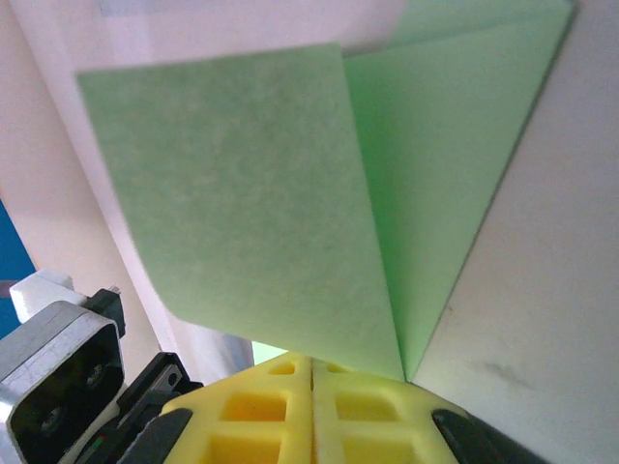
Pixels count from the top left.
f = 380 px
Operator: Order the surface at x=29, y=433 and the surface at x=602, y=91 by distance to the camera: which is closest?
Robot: The surface at x=602, y=91.
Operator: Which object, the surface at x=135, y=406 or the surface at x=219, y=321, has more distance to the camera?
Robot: The surface at x=135, y=406.
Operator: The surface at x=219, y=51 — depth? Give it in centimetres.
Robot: 8.4 cm.
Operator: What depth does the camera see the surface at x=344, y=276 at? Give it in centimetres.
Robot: 6.1 cm.
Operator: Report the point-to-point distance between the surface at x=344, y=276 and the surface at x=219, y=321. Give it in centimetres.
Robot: 2.3 cm.
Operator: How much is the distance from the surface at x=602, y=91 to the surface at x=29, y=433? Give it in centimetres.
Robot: 15.2 cm.
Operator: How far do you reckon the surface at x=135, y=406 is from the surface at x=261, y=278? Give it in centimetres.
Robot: 14.8 cm.
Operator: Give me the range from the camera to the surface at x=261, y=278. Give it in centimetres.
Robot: 6.1 cm.
